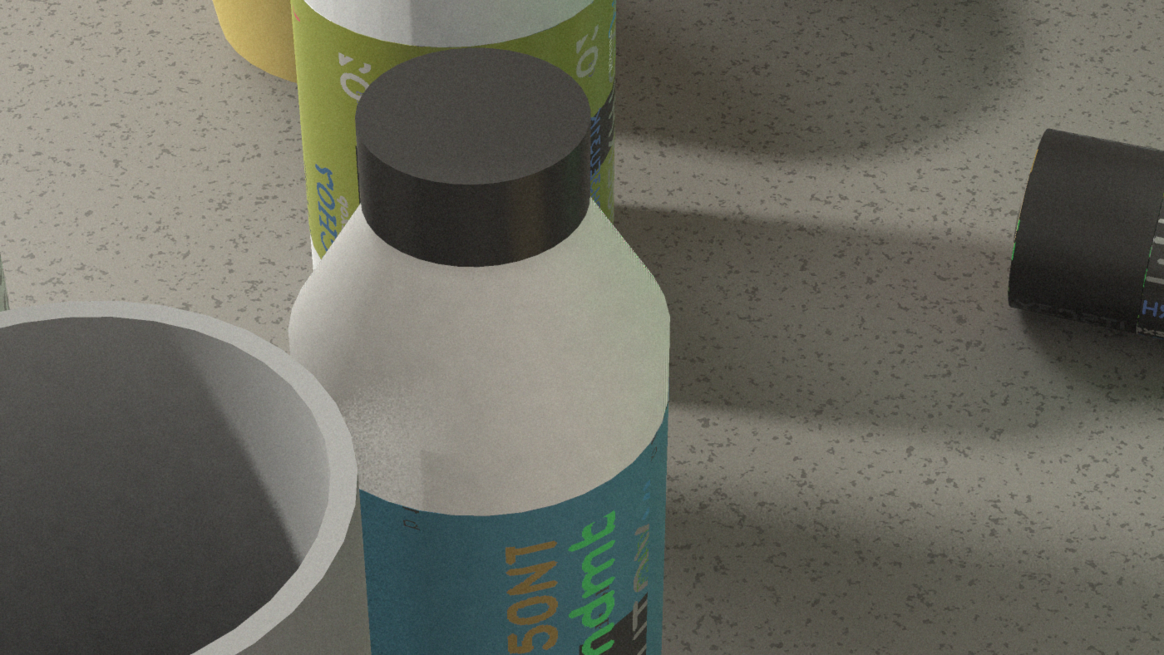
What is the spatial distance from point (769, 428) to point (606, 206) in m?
0.049

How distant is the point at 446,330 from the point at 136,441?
0.041m

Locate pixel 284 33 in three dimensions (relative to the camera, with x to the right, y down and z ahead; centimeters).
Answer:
(-5.9, -5.9, 53.3)

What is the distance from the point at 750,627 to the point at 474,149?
12.3cm

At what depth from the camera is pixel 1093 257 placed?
0.463 m

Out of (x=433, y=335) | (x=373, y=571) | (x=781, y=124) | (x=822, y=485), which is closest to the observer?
(x=433, y=335)

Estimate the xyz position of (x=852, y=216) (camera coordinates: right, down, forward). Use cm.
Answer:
(5.2, -2.1, 50.9)

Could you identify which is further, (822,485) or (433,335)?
(822,485)

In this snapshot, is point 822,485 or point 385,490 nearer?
point 385,490

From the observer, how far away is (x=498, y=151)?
0.333 meters

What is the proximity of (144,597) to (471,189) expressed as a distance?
7.0 centimetres

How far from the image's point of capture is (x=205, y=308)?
48.8 cm

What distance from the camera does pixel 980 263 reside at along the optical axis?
1.634 ft

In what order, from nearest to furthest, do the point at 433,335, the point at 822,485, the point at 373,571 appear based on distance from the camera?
the point at 433,335, the point at 373,571, the point at 822,485

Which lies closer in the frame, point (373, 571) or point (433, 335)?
point (433, 335)

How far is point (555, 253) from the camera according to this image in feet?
1.120

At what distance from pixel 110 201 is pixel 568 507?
0.621 ft

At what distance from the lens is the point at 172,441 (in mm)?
328

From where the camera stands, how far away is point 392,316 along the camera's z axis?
0.342m

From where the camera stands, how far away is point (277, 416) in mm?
314

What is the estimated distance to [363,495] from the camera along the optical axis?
35.3cm

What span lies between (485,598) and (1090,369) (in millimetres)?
158

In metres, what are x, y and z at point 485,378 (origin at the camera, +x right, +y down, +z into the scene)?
(-0.012, 0.007, 0.340)
